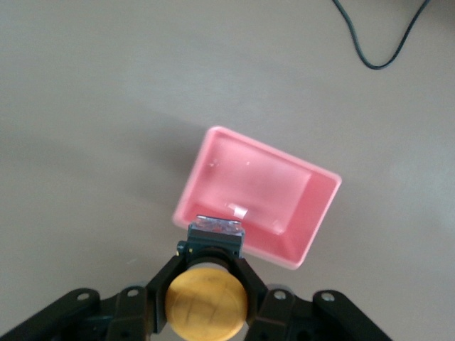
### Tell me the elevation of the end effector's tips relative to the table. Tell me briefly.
I'd estimate 19.1 centimeters.

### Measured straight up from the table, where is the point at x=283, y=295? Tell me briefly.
It's 24.1 centimeters up.

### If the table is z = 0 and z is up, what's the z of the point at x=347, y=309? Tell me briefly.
Its height is 25.3 centimeters.

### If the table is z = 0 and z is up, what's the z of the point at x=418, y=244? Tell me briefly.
It's 0.0 centimeters up.

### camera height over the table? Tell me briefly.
The camera is at 34.3 centimeters.

